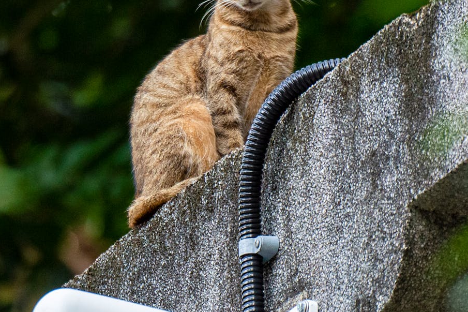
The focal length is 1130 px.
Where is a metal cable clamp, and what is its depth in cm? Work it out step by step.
Pixel: (259, 247)
Opposite edges: (239, 246), (277, 247)
Size in the image = sqrt((277 - 239)**2 + (247 - 246)**2) = 38 px
Real size ~ 5.7 cm
Distance = focal length * real size / size in the image = 1130 * 5.7 / 38 = 169.5 cm
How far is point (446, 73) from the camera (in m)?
1.461
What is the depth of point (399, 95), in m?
1.526
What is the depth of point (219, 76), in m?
2.529
